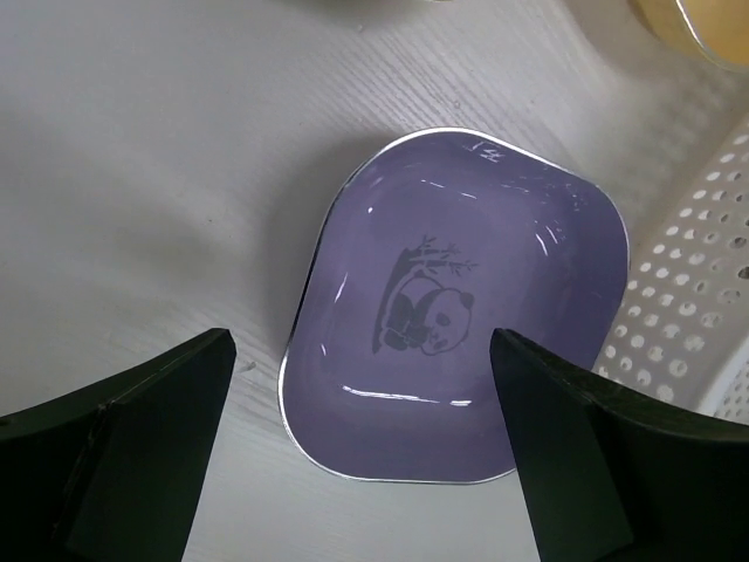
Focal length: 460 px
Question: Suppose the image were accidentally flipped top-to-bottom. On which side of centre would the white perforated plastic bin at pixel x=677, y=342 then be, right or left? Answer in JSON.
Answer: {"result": "right"}

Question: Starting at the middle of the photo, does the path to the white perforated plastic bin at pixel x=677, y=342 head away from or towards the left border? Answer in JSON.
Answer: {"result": "away from"}

